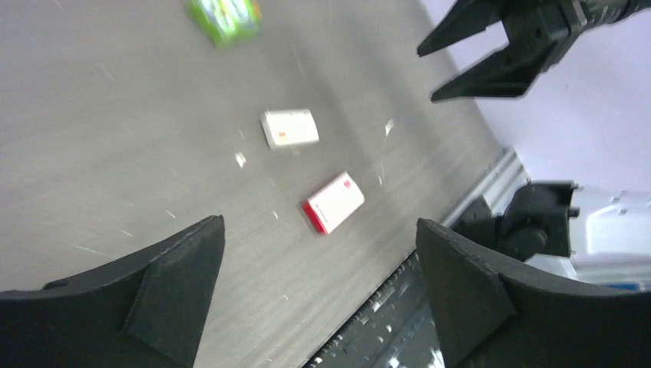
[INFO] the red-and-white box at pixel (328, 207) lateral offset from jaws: right by 0.6 centimetres
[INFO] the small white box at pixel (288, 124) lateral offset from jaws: left by 3.6 centimetres
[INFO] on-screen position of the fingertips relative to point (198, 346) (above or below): above
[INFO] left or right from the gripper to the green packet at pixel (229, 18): left
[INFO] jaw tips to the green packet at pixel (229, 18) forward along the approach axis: 26.6 centimetres
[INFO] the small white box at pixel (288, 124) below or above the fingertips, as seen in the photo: above
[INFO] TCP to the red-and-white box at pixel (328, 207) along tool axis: 12.2 centimetres
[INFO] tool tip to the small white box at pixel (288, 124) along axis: 18.8 centimetres
